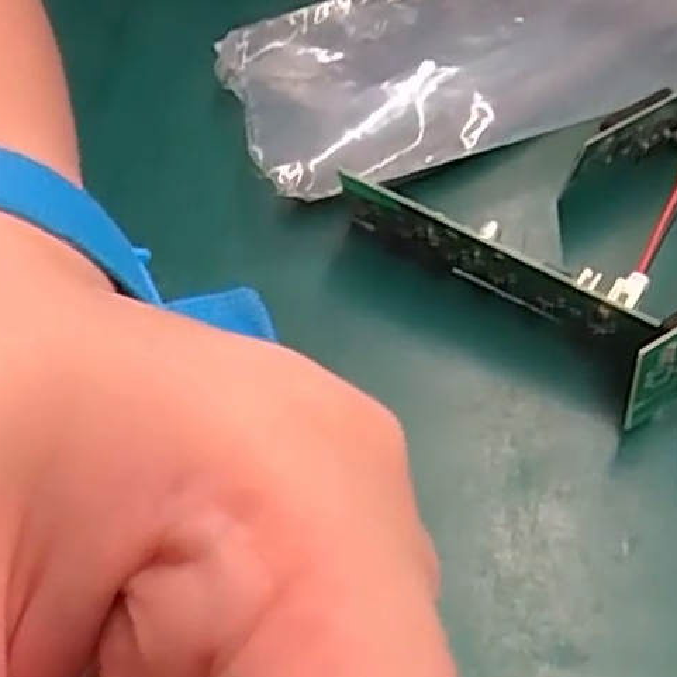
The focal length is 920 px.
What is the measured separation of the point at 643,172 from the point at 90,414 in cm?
20.3

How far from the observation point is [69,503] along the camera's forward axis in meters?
0.07

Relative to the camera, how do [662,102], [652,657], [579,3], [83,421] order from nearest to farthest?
[83,421]
[652,657]
[662,102]
[579,3]

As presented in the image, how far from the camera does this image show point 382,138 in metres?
0.23

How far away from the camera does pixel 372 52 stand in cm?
25.9

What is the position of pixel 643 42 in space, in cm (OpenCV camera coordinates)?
(8.5, -8.2, 26.1)

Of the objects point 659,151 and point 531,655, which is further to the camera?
point 659,151

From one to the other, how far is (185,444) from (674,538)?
13.6cm

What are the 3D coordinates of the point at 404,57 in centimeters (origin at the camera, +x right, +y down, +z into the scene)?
(1.8, -7.7, 25.4)

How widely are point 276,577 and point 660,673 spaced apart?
12.2cm

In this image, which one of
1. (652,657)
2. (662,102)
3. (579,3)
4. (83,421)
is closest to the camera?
(83,421)

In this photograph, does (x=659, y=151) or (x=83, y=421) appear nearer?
(x=83, y=421)

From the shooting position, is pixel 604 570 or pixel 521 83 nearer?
pixel 604 570

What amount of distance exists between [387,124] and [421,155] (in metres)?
0.01

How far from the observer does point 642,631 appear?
0.555ft

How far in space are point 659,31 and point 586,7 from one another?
0.02 m

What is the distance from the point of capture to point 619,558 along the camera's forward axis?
17.9cm

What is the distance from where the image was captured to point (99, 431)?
0.08 meters

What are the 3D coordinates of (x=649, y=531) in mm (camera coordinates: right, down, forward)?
(60, 38, 182)

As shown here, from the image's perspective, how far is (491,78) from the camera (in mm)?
241

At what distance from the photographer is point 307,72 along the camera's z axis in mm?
262

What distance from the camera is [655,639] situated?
16.8 cm

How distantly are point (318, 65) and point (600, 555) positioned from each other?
0.503 ft
